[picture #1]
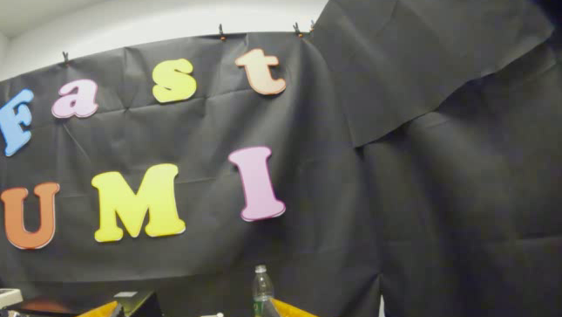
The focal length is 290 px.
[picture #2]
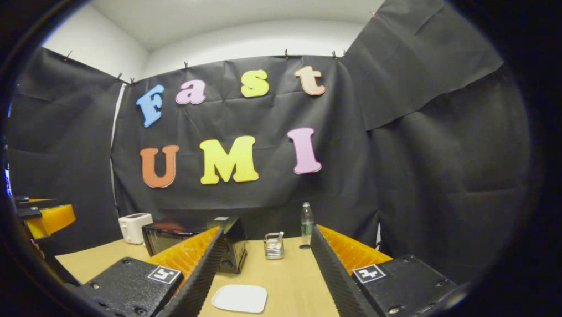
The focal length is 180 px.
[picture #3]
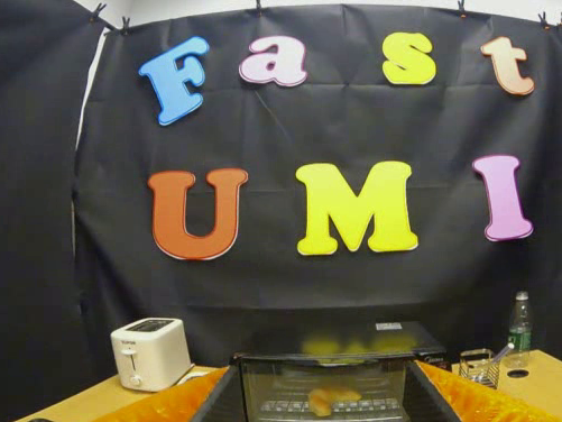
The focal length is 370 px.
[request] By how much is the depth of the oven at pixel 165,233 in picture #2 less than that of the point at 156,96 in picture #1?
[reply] 0.71 m
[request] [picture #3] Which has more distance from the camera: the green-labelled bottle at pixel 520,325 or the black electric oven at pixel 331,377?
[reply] the green-labelled bottle
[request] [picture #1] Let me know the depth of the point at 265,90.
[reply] 1.24 m
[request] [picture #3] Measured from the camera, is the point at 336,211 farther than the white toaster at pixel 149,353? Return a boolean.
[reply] true
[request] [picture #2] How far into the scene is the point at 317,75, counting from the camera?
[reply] 1.21 m
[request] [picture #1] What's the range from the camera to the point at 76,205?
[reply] 0.87 m
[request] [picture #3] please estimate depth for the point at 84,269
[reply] 0.97 m
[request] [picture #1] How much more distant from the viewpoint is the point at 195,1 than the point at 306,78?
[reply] 0.70 m
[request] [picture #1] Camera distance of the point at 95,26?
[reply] 1.80 m
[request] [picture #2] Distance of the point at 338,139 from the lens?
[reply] 1.08 m
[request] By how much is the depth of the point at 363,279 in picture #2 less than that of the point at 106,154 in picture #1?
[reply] 0.94 m
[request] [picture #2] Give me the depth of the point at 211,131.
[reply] 1.11 m
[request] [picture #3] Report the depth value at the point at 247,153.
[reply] 1.02 m
